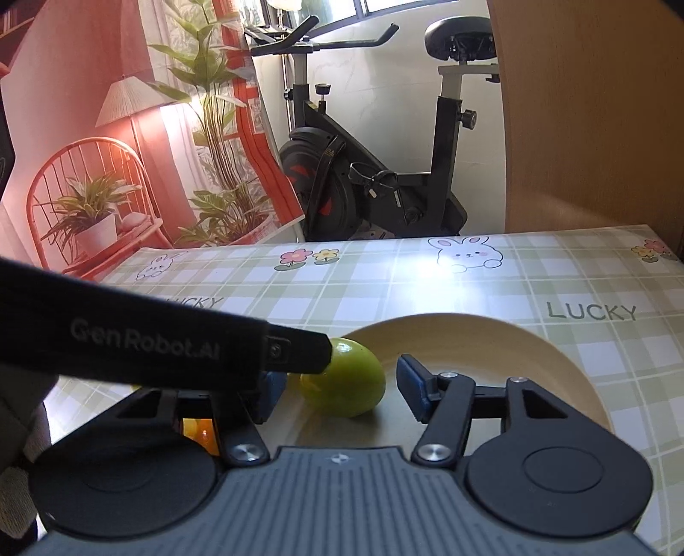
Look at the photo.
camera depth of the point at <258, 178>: 45 inches
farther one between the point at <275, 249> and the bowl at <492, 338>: The point at <275, 249>
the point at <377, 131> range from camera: 49 inches
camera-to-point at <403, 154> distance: 49 inches
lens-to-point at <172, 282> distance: 16 inches
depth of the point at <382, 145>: 50 inches
